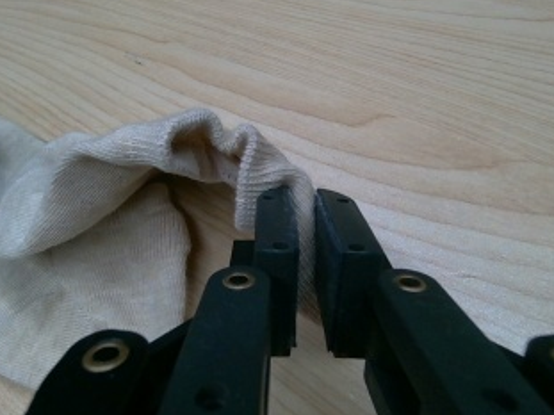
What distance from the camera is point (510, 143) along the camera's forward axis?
15.4cm

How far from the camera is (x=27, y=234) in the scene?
9.7cm

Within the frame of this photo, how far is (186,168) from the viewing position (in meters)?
0.107

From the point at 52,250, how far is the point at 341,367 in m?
0.109

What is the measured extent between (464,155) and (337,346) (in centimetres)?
10.7

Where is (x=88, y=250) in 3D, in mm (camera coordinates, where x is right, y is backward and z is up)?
(-68, -137, -15)

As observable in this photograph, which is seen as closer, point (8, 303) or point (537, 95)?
point (8, 303)

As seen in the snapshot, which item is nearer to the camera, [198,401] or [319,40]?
[198,401]

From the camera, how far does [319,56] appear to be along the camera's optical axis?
0.198 m

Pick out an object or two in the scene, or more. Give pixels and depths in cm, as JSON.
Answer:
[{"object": "sock", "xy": [72, 227], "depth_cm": 10.8}, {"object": "table", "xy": [426, 75], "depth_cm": 18.0}]

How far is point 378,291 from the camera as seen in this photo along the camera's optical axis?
0.072m

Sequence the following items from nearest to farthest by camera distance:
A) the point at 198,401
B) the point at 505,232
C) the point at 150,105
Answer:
the point at 198,401
the point at 505,232
the point at 150,105

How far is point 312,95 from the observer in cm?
18.3

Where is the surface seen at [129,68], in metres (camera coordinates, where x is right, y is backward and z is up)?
(-0.082, -0.213, 0.077)

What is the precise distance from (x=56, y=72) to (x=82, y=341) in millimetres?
213

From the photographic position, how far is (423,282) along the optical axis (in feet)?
0.241

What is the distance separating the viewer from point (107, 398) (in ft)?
0.162

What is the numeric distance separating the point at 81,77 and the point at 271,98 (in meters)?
0.113
